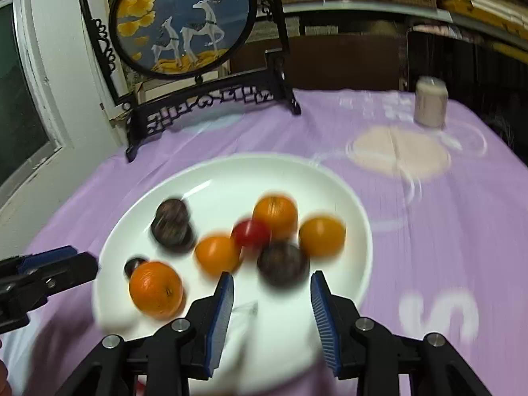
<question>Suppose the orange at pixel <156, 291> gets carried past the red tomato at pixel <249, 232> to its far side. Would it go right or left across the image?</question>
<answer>right</answer>
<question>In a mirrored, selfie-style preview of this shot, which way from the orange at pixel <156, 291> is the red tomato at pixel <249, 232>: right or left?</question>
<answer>left</answer>
